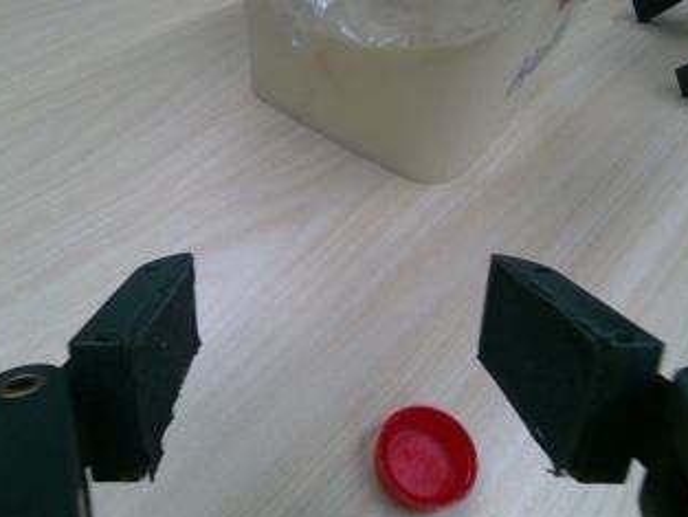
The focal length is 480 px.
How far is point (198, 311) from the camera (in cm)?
19.7
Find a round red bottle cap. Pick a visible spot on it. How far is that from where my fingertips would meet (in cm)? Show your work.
Where the fingertips would meet: pixel (341, 295), depth ≈ 11.4 cm
Round red bottle cap: pixel (425, 449), depth ≈ 16.6 cm
Ahead = object depth − fingertip depth = 16.6 − 11.4 = 5.2 cm
Right of the fingertips ≈ 3.4 cm
Down from the fingertips ≈ 5.7 cm
Distance = √(ahead² + right² + down²) = √(5.2² + 3.4² + 5.7²) = 8.4 cm
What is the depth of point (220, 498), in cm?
15.6
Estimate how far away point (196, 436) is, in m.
0.17
